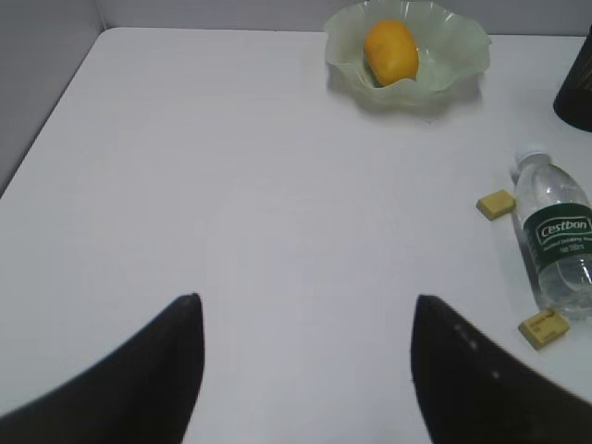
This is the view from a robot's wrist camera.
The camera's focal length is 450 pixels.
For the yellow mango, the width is 6.2 centimetres.
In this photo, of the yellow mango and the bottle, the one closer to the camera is the bottle.
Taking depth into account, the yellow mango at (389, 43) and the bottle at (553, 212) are 28.9 centimetres apart.
